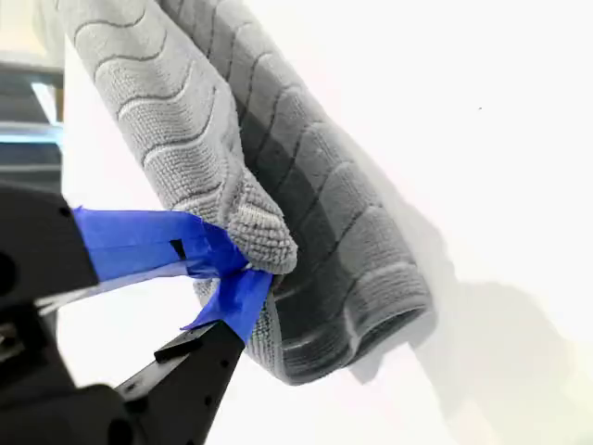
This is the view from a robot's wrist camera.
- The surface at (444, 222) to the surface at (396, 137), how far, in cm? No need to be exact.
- The estimated distance from the surface at (396, 137) to the surface at (444, 222) is 4 cm.
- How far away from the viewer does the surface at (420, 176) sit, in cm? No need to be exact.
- The surface at (420, 176) has a depth from the camera of 16 cm.
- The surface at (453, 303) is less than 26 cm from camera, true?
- Yes.
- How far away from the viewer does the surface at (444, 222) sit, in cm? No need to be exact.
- From where the picture was taken, the surface at (444, 222) is about 15 cm away.
